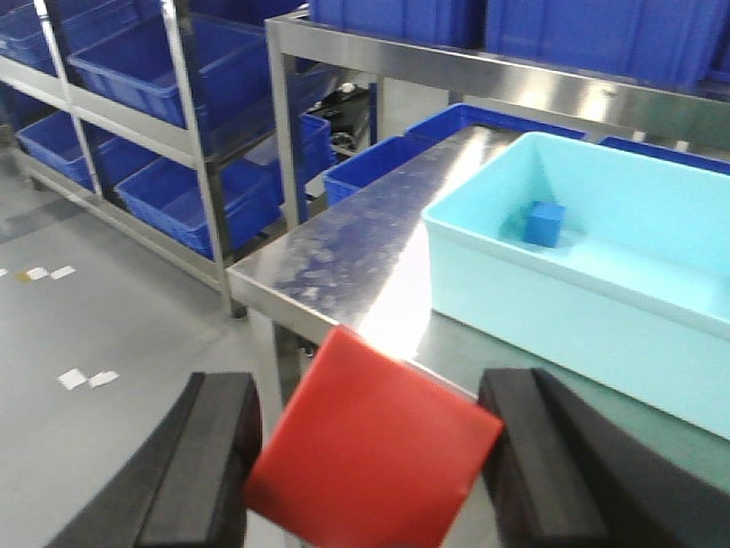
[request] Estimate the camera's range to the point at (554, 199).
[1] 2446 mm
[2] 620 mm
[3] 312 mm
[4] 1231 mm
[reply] 2
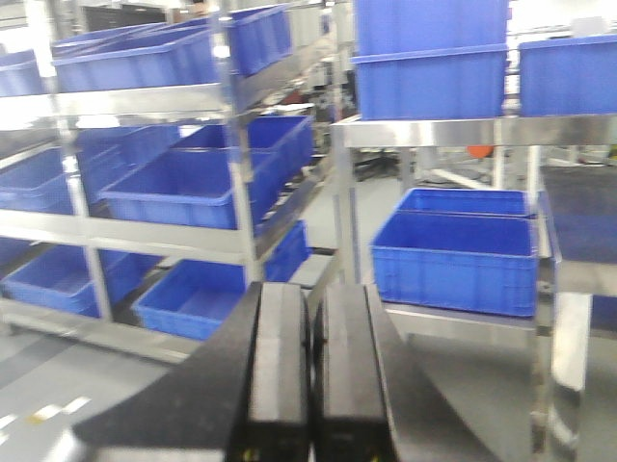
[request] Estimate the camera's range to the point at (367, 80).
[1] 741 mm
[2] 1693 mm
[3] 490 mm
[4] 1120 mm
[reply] 4
